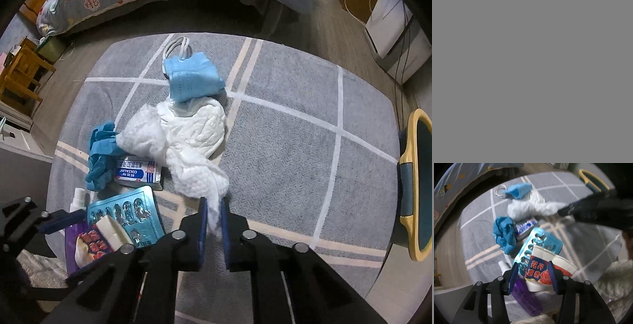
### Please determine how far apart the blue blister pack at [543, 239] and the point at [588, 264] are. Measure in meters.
0.125

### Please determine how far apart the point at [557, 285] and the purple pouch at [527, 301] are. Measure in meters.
0.080

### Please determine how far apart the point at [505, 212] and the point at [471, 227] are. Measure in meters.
0.110

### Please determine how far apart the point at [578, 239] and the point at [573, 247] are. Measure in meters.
0.026

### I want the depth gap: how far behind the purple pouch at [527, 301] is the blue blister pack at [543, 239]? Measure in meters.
0.042

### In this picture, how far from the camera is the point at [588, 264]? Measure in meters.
0.144

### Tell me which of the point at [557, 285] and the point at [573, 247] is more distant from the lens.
point at [573, 247]

